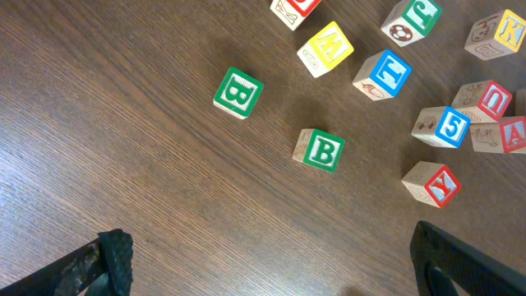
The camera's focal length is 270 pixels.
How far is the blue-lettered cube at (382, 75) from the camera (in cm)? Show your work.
True size ≈ 3.9 cm
Endpoints: (365, 62), (400, 89)
Size in pixels = √((400 - 365)² + (89 - 62)²) = 44 px
Depth = focal length · true size / size in pixels = 270 · 3.9 / 44 = 23.9 cm
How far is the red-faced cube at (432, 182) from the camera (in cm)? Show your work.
True size ≈ 4.1 cm
Endpoints: (417, 199), (447, 168)
Size in pixels = √((447 - 417)² + (199 - 168)²) = 43 px
Depth = focal length · true size / size in pixels = 270 · 4.1 / 43 = 25.7 cm
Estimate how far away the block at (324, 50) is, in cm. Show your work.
True size ≈ 3.9 cm
Endpoints: (306, 66), (344, 35)
Size in pixels = √((344 - 306)² + (66 - 35)²) = 49 px
Depth = focal length · true size / size in pixels = 270 · 3.9 / 49 = 21.5 cm
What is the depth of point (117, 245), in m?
0.085
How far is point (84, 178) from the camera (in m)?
0.217
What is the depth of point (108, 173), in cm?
22.0
